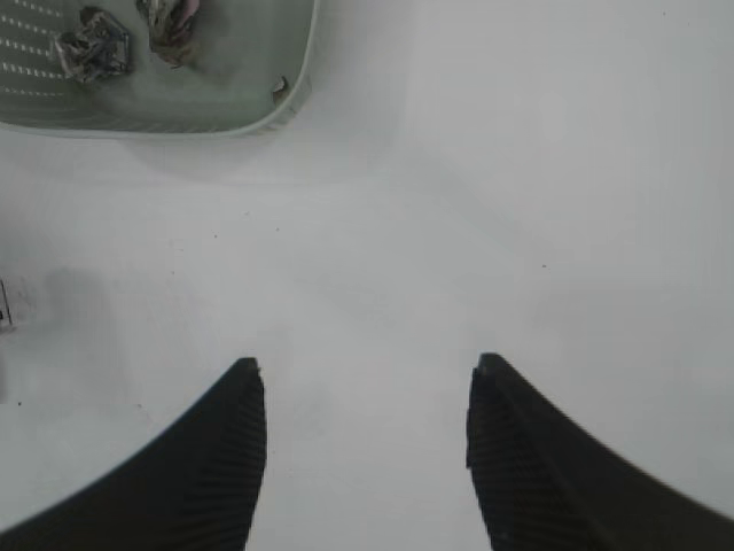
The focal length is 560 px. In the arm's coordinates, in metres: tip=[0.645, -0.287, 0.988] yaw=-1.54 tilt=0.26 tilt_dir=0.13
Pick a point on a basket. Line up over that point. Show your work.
Basket: pixel (256, 43)
Going straight down, the gripper lands at: (366, 242)
Error right in the image ≈ -0.059 m
Error up in the image ≈ 0.106 m
Image right, in the arm's axes = (cos(yaw), sin(yaw)) = (cos(-1.54), sin(-1.54)) = (0.031, -1.000)
Image up, in the arm's axes = (-sin(yaw), cos(yaw)) = (1.000, 0.031)
Move = error right × image right + error up × image up = -0.059 × (0.031, -1.000) + 0.106 × (1.000, 0.031) = (0.104, 0.062) m
New position = tip + move = (0.645, -0.287) + (0.104, 0.062) = (0.749, -0.225) m
Distance to move = √(0.104² + 0.062²) = 0.121 m
Lined up before the move (within 0.02 m)? 0.121 ≥ 0.02, so no
